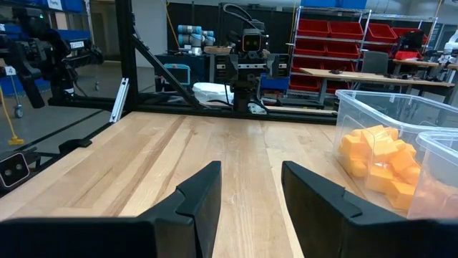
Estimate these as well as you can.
> Relative to the gripper, how far over to the left or right is the yellow block at (x=379, y=178)?
I'd say 10.1 inches right.
> how far forward must the claw go to be level with the yellow block at (x=379, y=178)
Still 10.1 inches.
